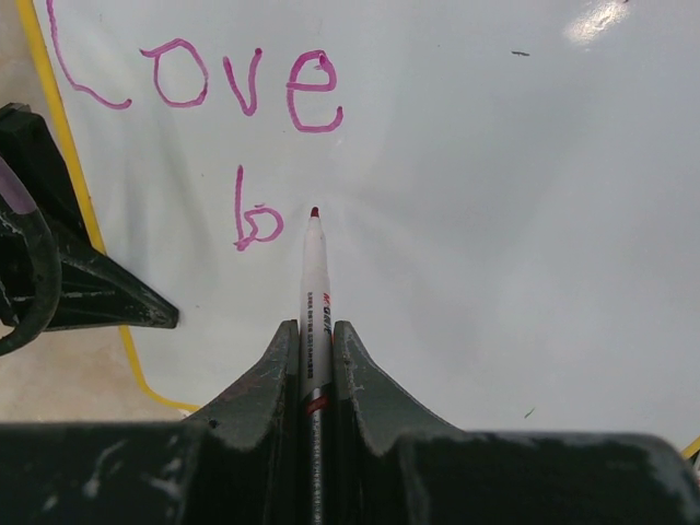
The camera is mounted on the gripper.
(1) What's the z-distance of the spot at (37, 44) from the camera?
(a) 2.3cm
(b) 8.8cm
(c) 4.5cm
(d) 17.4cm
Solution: d
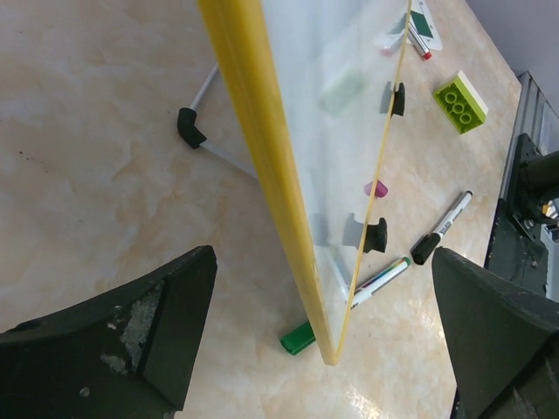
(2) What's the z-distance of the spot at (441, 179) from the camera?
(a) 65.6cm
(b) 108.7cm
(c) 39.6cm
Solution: c
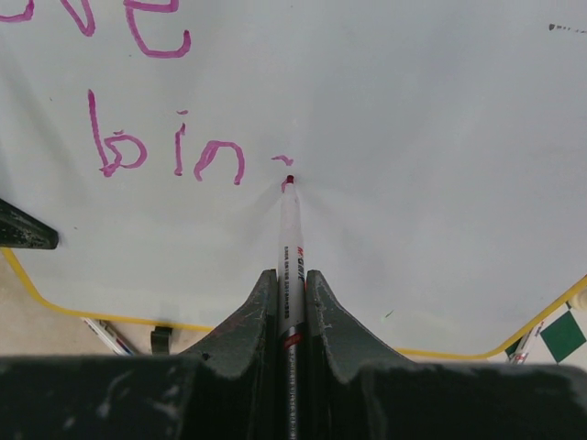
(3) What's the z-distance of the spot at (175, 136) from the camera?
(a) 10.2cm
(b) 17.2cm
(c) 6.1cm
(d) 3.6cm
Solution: b
